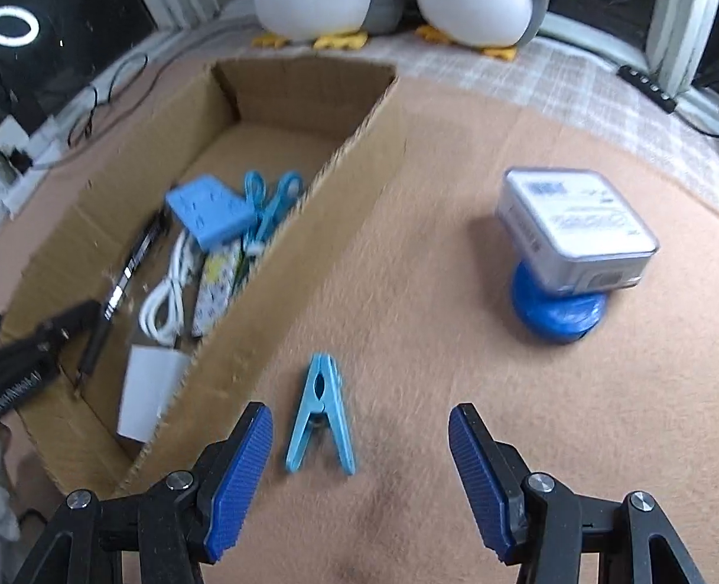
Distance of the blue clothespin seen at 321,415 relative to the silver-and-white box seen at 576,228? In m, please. 0.143 meters
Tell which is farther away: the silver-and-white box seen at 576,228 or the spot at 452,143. the spot at 452,143
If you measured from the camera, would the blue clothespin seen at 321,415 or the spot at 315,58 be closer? the blue clothespin seen at 321,415
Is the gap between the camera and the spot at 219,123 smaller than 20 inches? yes
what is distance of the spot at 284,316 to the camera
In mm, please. 166 millimeters
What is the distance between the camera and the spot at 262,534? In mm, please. 139 millimeters
